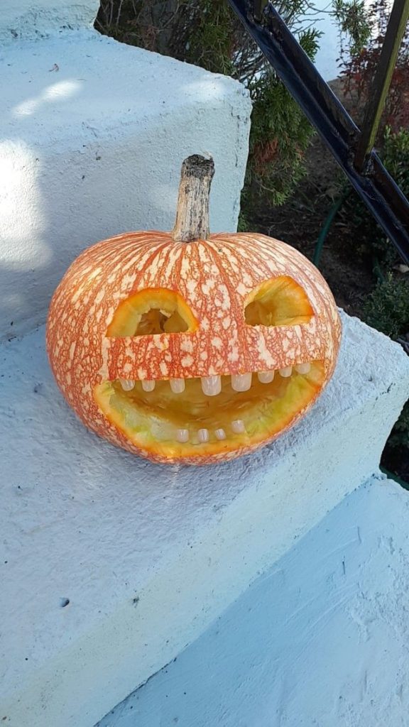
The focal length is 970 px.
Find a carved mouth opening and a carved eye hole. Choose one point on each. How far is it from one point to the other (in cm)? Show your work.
Carved mouth opening: at (207, 410), depth ~ 85.7 cm
Carved eye hole: at (152, 314), depth ~ 85.3 cm
Gap in the image plane ~ 9.7 cm
Depth gap = 85.7 - 85.3 = 0.4 cm
Total distance = sqrt(gap in the image plane**2 + depth gap**2) = sqrt(9.7**2 + 0.4**2) = 9.7 cm
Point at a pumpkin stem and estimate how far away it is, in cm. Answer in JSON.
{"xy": [194, 200], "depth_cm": 84.5}
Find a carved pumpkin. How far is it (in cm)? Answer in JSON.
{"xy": [193, 335], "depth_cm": 78.1}
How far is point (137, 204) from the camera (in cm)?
103.2
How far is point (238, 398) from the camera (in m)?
0.863
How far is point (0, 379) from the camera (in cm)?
95.2
